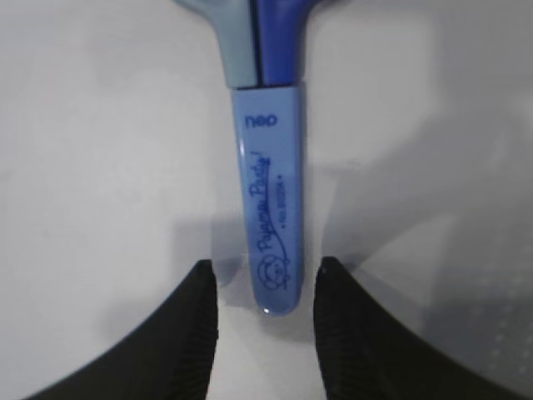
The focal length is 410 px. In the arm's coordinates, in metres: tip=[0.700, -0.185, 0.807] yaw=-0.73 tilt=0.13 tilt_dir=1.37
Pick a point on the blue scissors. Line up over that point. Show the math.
Blue scissors: at (268, 208)
Where the gripper would land: (264, 268)
Offset right in the image ≈ 0.001 m
Offset up in the image ≈ 0.020 m
Image right, in the arm's axes = (cos(yaw), sin(yaw)) = (cos(-0.73), sin(-0.73)) = (0.745, -0.667)
Image up, in the arm's axes = (-sin(yaw), cos(yaw)) = (0.667, 0.745)
Move = offset right × image right + offset up × image up = 0.001 × (0.745, -0.667) + 0.020 × (0.667, 0.745) = (0.014, 0.014) m
Target = tip + move = (0.700, -0.185) + (0.014, 0.014) = (0.714, -0.171) m
Length of the move = √(0.014² + 0.014²) = 0.01980 m
Lined up already (within 0.02 m)? 0.01980 < 0.02, so yes
